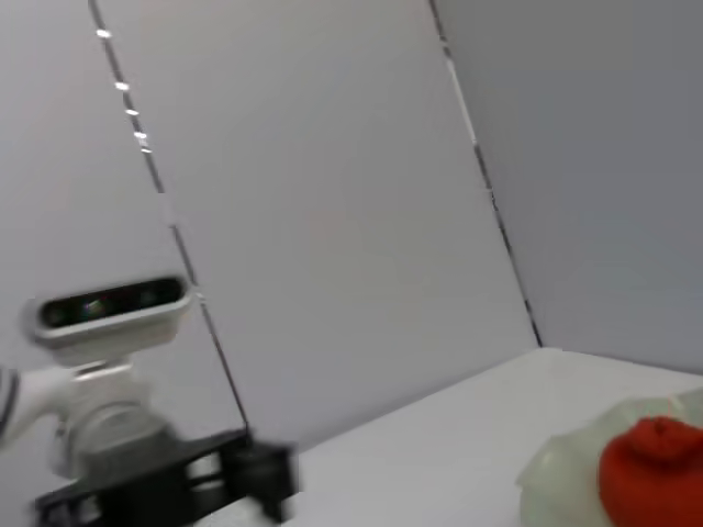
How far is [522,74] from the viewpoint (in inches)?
28.98

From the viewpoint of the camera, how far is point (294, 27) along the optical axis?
815 mm

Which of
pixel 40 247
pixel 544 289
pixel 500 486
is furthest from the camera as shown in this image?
pixel 544 289

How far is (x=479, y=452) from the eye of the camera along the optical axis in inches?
25.52

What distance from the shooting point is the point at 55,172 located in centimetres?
75.6

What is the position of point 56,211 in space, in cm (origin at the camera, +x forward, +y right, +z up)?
(75.8, -34.1, 6.1)

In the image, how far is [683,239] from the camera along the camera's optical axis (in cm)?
61.2

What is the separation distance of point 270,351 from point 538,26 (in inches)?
18.81

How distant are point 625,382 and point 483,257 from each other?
0.257 m

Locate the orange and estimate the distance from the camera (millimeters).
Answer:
(657, 466), 418 millimeters

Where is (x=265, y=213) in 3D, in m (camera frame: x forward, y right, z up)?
(0.815, -0.115, 0.064)

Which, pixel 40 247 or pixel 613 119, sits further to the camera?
pixel 40 247

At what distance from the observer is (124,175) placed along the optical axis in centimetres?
77.4

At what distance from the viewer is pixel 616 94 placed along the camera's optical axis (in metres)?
0.623

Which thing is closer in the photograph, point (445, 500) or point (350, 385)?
point (445, 500)

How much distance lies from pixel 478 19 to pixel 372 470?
52.1 centimetres

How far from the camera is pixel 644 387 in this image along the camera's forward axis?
0.665 meters

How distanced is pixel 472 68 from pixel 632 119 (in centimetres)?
25.7
